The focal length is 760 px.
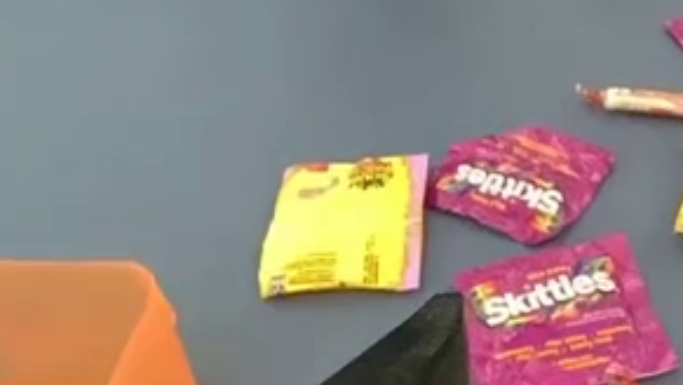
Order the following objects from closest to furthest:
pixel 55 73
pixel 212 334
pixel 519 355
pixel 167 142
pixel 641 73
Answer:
1. pixel 519 355
2. pixel 212 334
3. pixel 641 73
4. pixel 167 142
5. pixel 55 73

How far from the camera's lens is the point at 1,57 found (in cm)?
57.4

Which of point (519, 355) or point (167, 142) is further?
point (167, 142)

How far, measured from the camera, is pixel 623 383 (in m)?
0.28

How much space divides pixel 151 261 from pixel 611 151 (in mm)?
236

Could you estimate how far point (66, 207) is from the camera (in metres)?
0.44

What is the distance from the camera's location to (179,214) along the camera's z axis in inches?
16.53

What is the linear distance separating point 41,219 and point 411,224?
20.4 centimetres

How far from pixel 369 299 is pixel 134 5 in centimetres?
34.0

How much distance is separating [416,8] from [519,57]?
93 millimetres

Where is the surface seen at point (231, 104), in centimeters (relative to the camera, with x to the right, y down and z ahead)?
(-6.3, -5.2, 47.9)

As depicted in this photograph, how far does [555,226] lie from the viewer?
0.35 metres

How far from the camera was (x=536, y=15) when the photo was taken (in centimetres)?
48.0

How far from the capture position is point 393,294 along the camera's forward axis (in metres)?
0.35

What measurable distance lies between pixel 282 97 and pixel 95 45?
6.32 inches

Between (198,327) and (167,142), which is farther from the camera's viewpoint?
(167,142)

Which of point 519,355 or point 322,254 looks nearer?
point 519,355

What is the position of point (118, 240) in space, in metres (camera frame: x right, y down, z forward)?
(-0.109, 0.025, 0.416)

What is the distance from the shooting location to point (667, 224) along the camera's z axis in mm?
336

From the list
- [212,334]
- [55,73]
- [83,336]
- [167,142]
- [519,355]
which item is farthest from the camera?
[55,73]

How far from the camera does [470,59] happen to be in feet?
1.51

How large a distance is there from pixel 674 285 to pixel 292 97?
0.833ft

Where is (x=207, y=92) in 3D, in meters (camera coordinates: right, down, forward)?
(-0.078, -0.061, 0.494)
